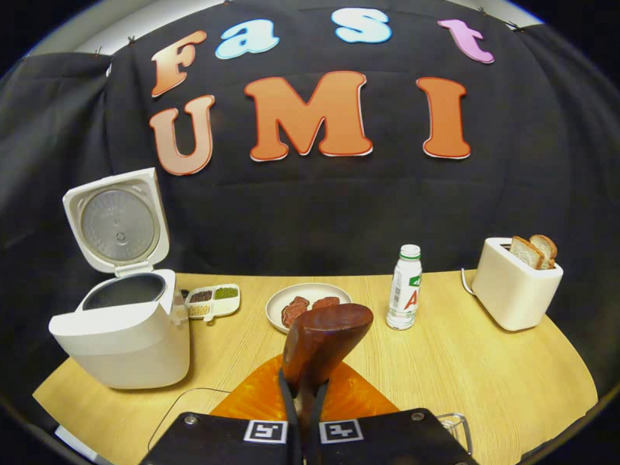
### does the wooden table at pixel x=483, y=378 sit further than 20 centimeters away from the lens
Yes.

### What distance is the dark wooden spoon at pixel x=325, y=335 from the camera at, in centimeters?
About 8.3 centimeters.

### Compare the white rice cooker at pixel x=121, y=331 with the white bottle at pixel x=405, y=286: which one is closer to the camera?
The white rice cooker.

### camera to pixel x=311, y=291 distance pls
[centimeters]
About 62.3 centimeters.

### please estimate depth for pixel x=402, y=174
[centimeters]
About 65.2 centimeters.

